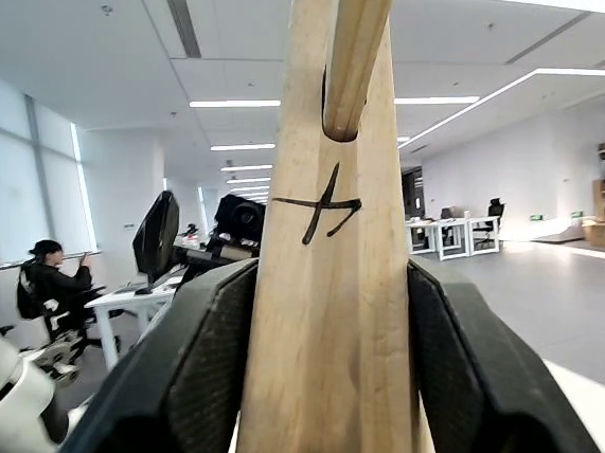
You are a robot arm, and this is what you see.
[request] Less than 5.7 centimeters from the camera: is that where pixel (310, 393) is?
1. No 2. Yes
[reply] 1. No
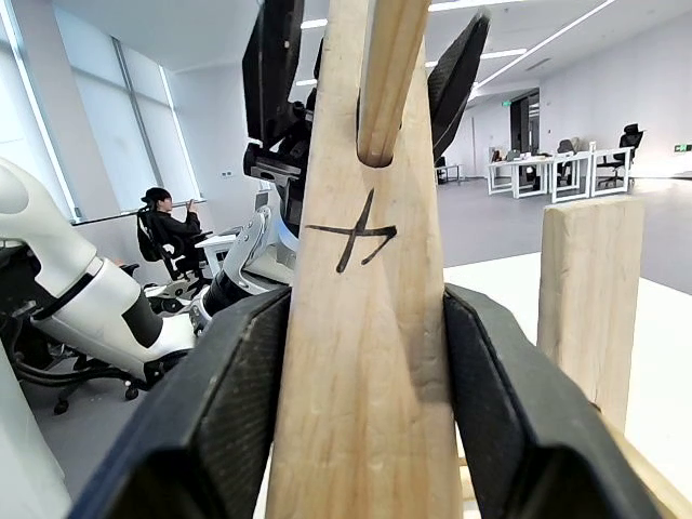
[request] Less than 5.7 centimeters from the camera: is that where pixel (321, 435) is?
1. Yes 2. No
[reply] 2. No
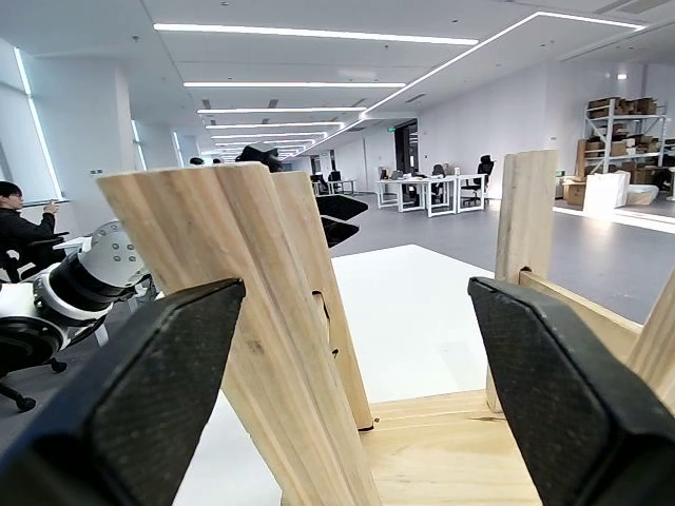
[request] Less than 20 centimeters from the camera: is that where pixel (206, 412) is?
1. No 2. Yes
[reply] 2. Yes
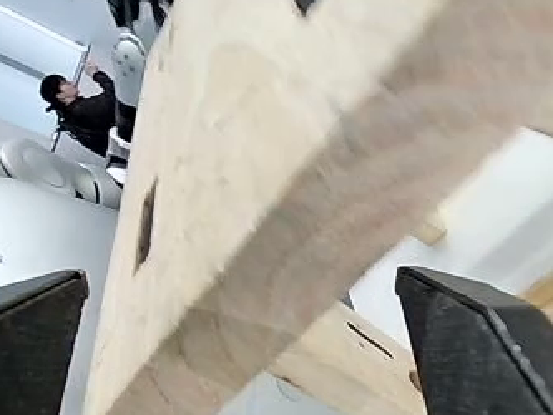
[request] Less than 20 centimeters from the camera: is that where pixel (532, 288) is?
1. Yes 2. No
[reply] 2. No
